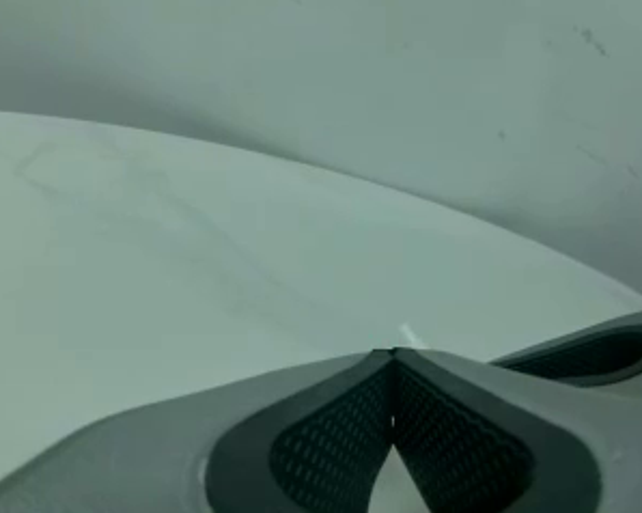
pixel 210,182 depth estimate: 28.7 cm
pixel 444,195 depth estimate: 43.0 cm
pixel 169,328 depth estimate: 17.1 cm
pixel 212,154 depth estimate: 32.6 cm
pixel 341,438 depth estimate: 8.6 cm
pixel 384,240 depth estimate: 30.7 cm
